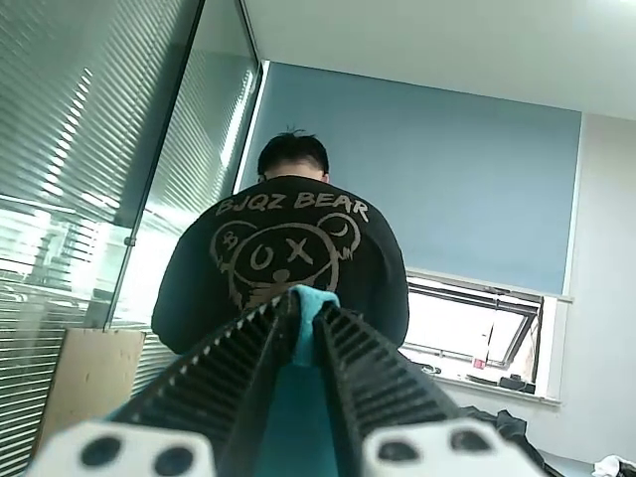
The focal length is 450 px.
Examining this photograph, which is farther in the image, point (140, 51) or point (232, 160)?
point (232, 160)

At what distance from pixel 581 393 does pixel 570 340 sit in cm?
28.7

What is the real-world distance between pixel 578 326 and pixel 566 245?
459mm

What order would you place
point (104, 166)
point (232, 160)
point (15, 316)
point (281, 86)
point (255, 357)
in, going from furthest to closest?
1. point (281, 86)
2. point (232, 160)
3. point (104, 166)
4. point (15, 316)
5. point (255, 357)

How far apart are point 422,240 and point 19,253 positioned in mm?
1973

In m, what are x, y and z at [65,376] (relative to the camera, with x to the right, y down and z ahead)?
(-0.714, 0.371, 1.214)

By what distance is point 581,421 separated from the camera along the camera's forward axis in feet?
8.061

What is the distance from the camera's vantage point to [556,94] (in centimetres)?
238.7

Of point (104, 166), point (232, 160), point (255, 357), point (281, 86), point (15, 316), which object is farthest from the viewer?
point (281, 86)

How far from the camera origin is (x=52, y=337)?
3.864 ft

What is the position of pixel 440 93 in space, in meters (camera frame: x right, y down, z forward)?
(0.658, -0.859, 2.660)

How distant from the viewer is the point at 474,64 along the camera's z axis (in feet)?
7.450

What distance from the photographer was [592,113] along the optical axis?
2.491 m

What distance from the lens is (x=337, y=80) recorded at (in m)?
2.684

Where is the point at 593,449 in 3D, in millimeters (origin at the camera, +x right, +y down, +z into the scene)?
(1433, 1144, 2428)

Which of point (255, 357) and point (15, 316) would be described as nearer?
point (255, 357)

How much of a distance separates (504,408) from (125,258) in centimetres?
215.1

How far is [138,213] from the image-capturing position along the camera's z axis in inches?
58.04

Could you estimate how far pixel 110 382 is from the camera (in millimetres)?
1438

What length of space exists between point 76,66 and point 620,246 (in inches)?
109.28

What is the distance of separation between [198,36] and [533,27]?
55.75 inches

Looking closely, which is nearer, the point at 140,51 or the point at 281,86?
the point at 140,51

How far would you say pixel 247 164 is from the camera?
246.7 cm
